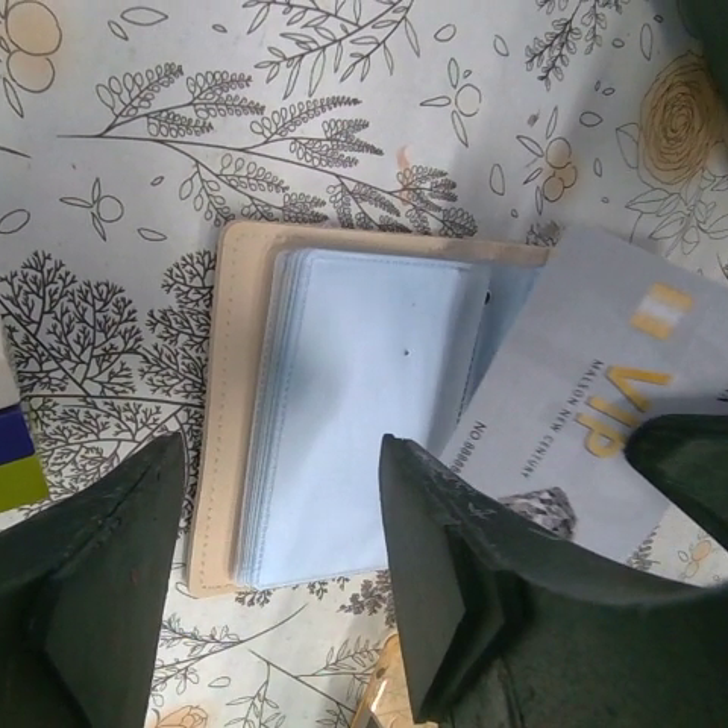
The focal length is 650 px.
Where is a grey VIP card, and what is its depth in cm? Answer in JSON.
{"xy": [637, 342], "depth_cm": 15.0}
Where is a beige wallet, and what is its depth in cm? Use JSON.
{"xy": [252, 241], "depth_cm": 15.1}
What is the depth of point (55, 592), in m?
0.065
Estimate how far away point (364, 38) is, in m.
0.153
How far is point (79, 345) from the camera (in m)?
0.149
